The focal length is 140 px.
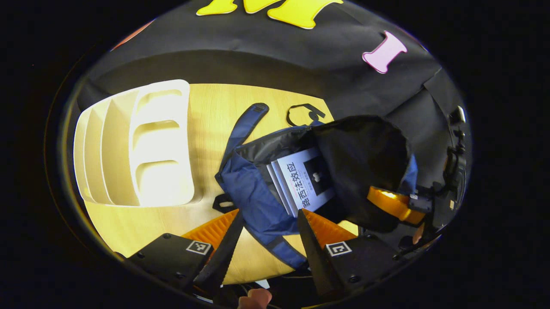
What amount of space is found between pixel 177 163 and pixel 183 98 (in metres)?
0.117

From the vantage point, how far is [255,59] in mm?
315

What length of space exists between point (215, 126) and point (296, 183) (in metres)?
0.283

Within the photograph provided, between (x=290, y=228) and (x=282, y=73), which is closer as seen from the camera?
(x=290, y=228)

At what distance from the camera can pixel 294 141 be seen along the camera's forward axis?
13.00 inches

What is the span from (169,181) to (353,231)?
0.619m

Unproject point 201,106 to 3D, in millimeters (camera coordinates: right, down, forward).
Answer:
(-228, -176, 353)

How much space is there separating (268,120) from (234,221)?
0.370 meters

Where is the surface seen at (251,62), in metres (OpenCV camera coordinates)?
(-0.073, -0.335, 0.330)

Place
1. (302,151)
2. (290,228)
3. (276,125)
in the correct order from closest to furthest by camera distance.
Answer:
(290,228)
(302,151)
(276,125)

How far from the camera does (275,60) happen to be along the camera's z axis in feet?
1.067

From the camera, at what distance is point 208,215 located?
10.88 inches

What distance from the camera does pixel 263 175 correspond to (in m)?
0.310

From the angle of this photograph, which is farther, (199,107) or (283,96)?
(283,96)

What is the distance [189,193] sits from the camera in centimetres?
15.6

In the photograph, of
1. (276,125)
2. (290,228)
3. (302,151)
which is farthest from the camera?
(276,125)

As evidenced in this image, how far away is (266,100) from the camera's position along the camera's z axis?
459mm

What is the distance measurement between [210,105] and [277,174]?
31.4 cm

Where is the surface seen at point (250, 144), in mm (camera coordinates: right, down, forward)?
(-53, -28, 292)

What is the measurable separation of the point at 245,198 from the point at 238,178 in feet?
0.168

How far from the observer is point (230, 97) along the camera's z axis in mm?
405

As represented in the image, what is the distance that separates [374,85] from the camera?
0.406 meters
